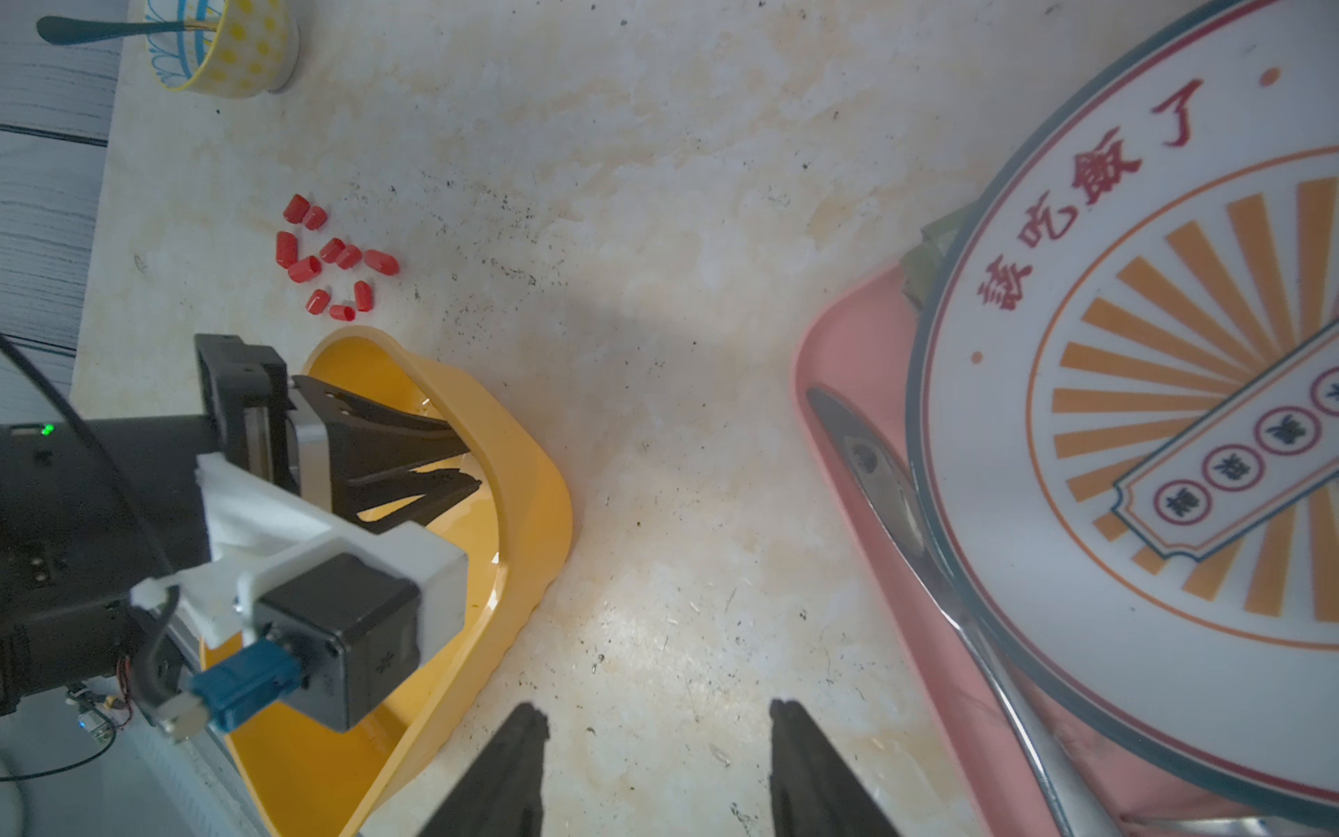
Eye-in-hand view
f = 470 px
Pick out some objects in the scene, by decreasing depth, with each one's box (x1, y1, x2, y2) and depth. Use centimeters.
- small red plastic piece: [275, 231, 298, 269], 34.9 cm
- yellow checkered cup: [145, 0, 299, 98], 31.8 cm
- pink tray: [792, 267, 1248, 837], 18.9 cm
- silver knife: [806, 386, 1123, 837], 18.4 cm

